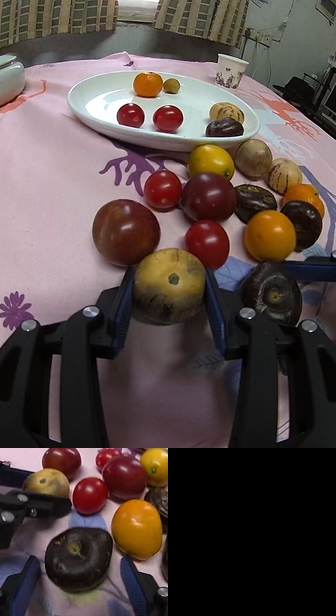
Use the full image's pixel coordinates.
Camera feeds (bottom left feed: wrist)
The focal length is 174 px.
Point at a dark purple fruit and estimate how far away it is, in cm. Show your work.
Location: (78, 559)
Opposite edges: (44, 558), (110, 562)
Apparent span = √((110 − 44)² + (562 − 558)²) = 66 px
True span ≈ 4.2 cm
Depth = focal length × true span ÷ apparent span = 174 × 4.2 ÷ 66 = 11.1 cm
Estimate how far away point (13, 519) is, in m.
0.08
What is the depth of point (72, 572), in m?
0.10
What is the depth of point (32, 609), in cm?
10.4
